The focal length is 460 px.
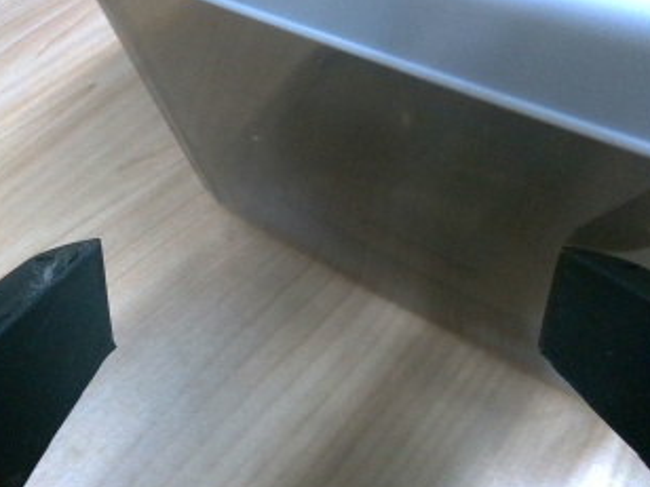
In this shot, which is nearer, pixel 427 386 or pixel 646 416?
pixel 646 416

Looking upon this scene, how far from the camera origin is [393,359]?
16.1cm

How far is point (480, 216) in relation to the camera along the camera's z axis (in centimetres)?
10.1

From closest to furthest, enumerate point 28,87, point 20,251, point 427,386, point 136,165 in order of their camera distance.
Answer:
point 427,386
point 20,251
point 136,165
point 28,87

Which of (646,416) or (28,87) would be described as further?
(28,87)

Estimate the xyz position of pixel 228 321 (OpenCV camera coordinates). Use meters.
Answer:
(-0.036, 0.029, 0.168)

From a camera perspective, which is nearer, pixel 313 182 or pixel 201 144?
pixel 313 182

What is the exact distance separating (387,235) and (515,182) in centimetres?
5.0

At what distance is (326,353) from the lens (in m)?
0.16

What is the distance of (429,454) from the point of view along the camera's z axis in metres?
0.15

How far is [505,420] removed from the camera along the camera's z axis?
15.2 cm

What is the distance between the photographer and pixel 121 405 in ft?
0.50

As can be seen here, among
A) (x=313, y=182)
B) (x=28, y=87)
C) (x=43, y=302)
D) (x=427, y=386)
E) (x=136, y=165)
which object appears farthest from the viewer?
(x=28, y=87)

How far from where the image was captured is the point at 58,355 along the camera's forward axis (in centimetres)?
7.0

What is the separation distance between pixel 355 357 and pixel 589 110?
11.1 cm

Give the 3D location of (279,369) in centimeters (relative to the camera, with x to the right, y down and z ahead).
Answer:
(-1.6, 4.4, 15.9)

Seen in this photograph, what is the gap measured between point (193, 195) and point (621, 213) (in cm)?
15.7

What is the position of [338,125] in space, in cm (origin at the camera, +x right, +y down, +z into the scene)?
(0.3, -2.6, 10.3)

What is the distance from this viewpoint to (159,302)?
17.1 cm

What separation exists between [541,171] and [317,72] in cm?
4.7

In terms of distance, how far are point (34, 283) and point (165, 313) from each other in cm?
10.5

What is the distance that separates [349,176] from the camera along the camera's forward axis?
0.12 meters
